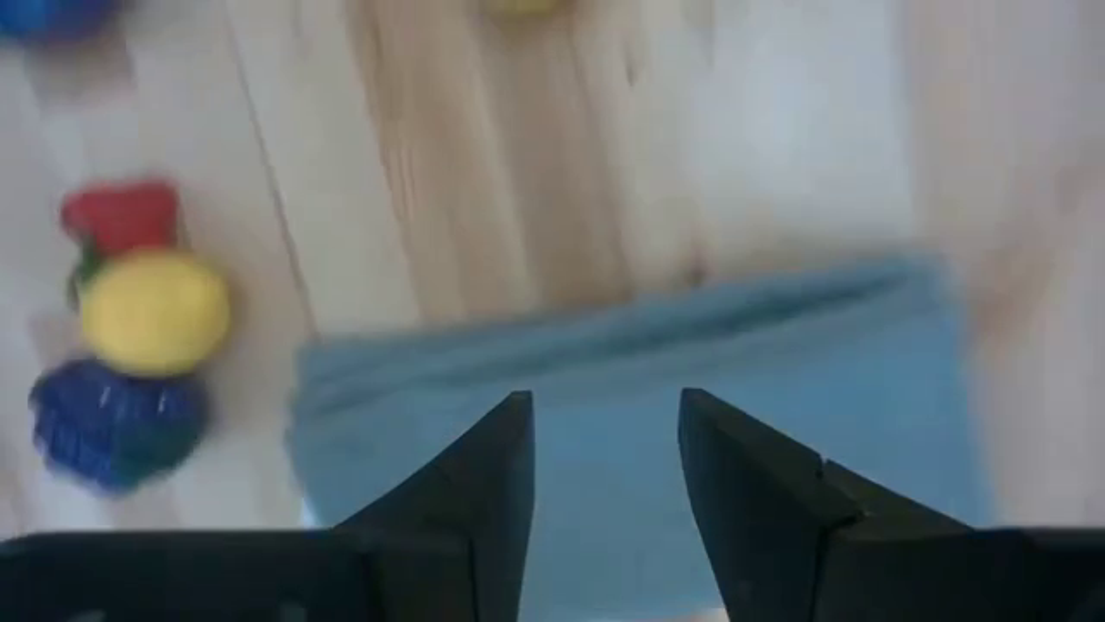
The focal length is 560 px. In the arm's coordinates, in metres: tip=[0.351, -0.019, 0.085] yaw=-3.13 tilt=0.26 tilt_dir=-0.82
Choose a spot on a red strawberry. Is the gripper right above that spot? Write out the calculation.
Red strawberry: pixel (116, 215)
Where the gripper would land: (631, 325)
Error right in the image ≈ -0.185 m
Error up in the image ≈ 0.038 m
Image right, in the arm's axes = (cos(yaw), sin(yaw)) = (cos(-3.13), sin(-3.13)) = (-1.000, -0.012)
Image up, in the arm's axes = (-sin(yaw), cos(yaw)) = (0.012, -1.000)
Move = error right × image right + error up × image up = -0.185 × (-1.000, -0.012) + 0.038 × (0.012, -1.000) = (0.185, -0.036) m
Goal = tip + move = (0.351, -0.019) + (0.185, -0.036) = (0.536, -0.055) m
Distance to move = √(0.185² + (-0.036)²) = 0.188 m
Lined up (within 0.02 m)? 0.188 ≥ 0.02, so no
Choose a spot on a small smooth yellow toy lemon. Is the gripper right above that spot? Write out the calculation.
Small smooth yellow toy lemon: pixel (156, 301)
Where the gripper would land: (631, 325)
Error right in the image ≈ -0.161 m
Error up in the image ≈ 0.008 m
Image right, in the arm's axes = (cos(yaw), sin(yaw)) = (cos(-3.13), sin(-3.13)) = (-1.000, -0.012)
Image up, in the arm's axes = (-sin(yaw), cos(yaw)) = (0.012, -1.000)
Move = error right × image right + error up × image up = -0.161 × (-1.000, -0.012) + 0.008 × (0.012, -1.000) = (0.161, -0.006) m
Goal = tip + move = (0.351, -0.019) + (0.161, -0.006) = (0.512, -0.025) m
Distance to move = √(0.161² + (-0.006)²) = 0.161 m
Lined up (within 0.02 m)? 0.161 ≥ 0.02, so no
